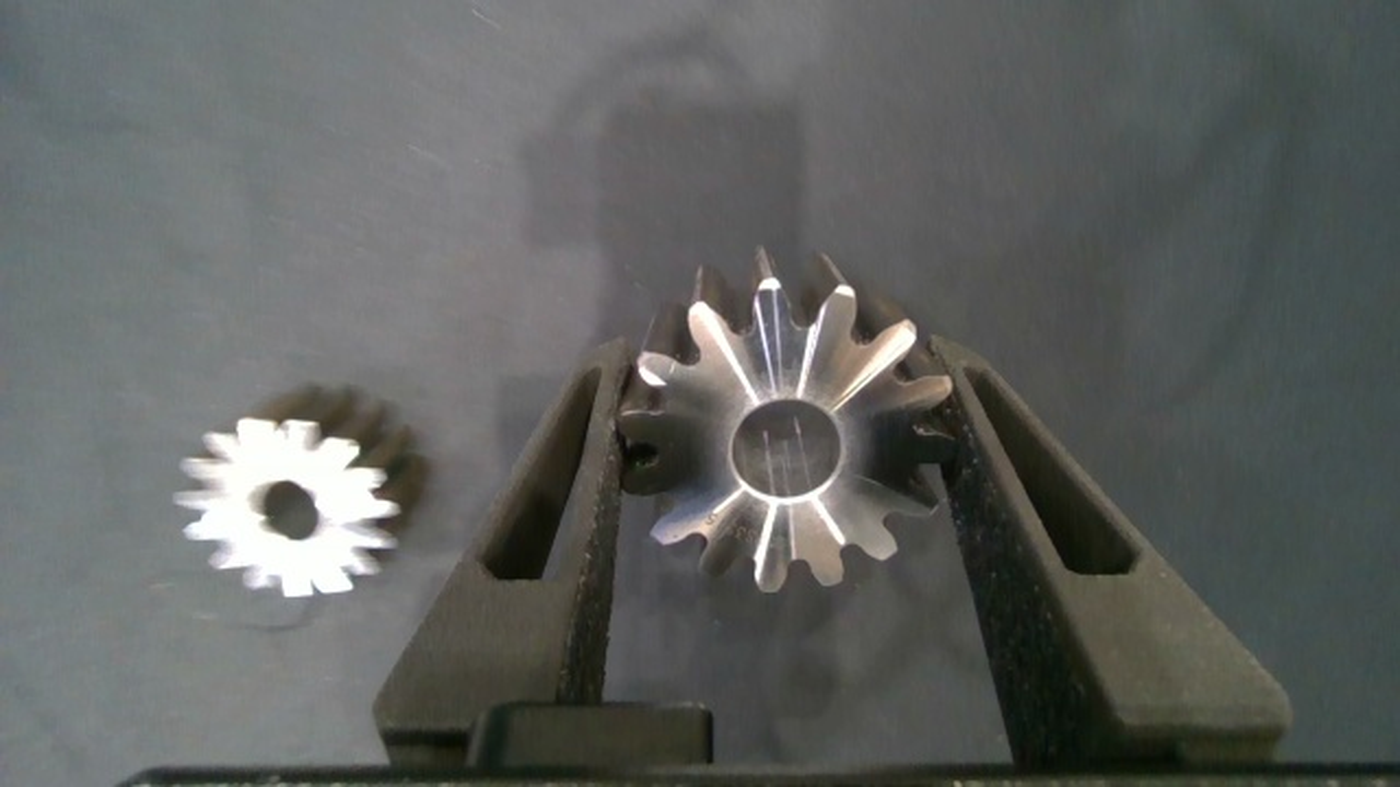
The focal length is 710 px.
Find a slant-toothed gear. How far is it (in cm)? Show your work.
Location: (779, 433)
Edge pixels: (637, 367), (915, 467)
Apparent size = sqrt((915 - 637)**2 + (467 - 367)**2) = 295 px
True size ~ 4.3 cm
Depth = focal length * true size / apparent size = 710 * 4.3 / 295 = 10.3 cm
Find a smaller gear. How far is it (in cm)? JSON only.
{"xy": [309, 477], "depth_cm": 14.7}
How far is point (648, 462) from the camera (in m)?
0.106
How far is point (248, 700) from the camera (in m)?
0.192
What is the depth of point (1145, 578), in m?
0.075
